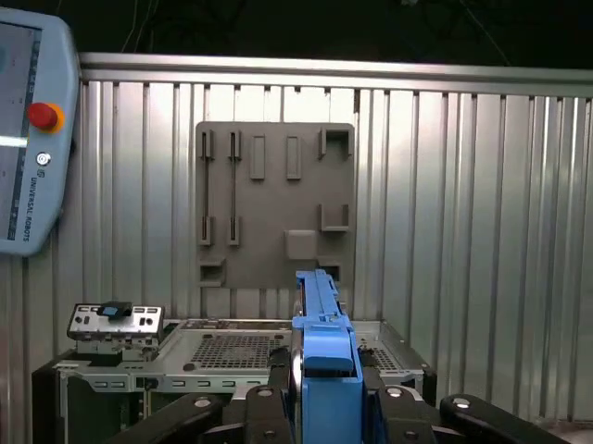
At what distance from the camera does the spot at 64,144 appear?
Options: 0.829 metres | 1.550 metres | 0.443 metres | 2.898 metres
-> 0.443 metres
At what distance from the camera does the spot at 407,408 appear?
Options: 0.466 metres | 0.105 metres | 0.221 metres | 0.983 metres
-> 0.105 metres
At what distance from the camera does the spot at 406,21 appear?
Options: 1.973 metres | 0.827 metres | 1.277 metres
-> 1.277 metres
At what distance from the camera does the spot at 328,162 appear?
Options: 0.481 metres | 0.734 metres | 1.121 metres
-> 0.481 metres
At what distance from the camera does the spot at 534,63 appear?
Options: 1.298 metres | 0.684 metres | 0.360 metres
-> 1.298 metres
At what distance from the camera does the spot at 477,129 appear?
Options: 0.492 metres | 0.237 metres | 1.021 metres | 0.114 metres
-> 0.492 metres
